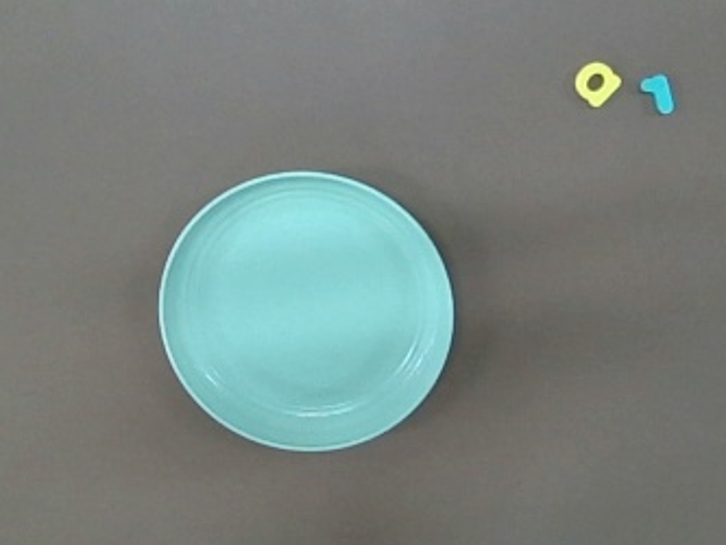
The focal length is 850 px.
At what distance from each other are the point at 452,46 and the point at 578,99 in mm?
88

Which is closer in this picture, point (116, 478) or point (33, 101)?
point (33, 101)

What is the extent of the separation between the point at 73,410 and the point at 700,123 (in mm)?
478

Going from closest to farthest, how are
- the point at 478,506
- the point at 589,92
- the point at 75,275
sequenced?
the point at 589,92 → the point at 75,275 → the point at 478,506

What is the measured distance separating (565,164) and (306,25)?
0.19m

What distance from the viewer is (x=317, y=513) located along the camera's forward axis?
0.63m

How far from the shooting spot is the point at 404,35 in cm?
53.6

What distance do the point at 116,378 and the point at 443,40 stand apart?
12.92 inches

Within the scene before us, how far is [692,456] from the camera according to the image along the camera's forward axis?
614 mm

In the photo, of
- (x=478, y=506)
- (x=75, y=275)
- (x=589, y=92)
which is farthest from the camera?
(x=478, y=506)

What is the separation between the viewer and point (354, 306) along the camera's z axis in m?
0.58

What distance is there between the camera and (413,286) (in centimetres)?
57.4

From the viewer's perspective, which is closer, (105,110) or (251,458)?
(105,110)

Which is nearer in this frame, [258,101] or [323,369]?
[258,101]

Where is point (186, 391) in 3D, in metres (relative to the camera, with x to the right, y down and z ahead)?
(-0.122, 0.082, 0.581)

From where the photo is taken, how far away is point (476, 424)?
2.003 feet

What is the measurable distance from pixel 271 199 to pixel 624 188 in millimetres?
234

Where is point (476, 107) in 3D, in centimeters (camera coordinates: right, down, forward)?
(7.3, -10.7, 54.8)

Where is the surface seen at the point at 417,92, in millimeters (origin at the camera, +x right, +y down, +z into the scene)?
(35, -117, 546)

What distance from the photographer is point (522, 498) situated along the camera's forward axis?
24.65 inches

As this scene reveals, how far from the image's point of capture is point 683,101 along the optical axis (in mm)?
544

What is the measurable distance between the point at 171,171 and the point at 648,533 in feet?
1.42

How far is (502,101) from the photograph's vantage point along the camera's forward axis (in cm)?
54.7
